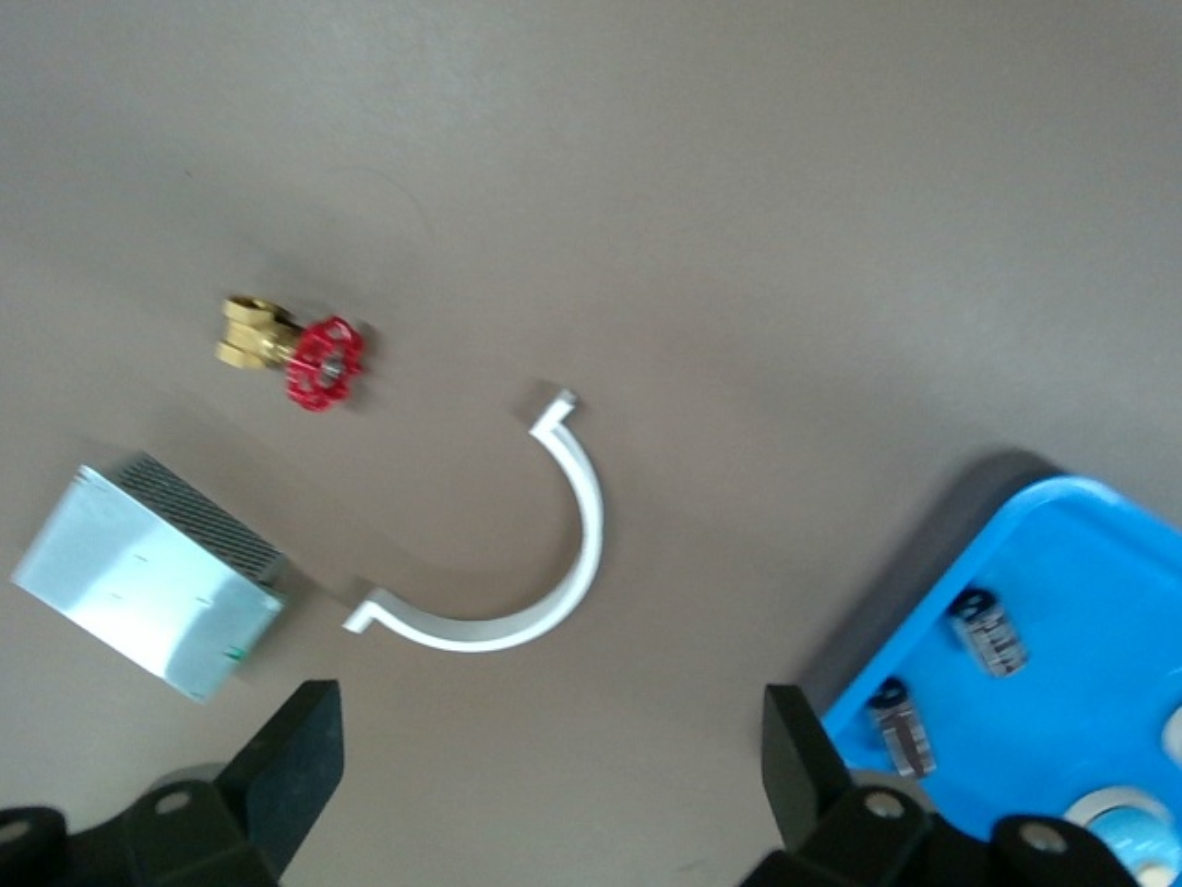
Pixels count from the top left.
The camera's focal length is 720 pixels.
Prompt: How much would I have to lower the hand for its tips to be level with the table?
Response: The drop is 26 cm.

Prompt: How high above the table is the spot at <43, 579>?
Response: Its height is 4 cm.

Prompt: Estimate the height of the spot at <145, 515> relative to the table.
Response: Its height is 4 cm.

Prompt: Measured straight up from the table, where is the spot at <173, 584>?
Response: It's 4 cm up.

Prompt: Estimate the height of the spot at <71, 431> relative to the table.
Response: It's 0 cm up.

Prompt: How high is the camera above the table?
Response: The camera is at 39 cm.

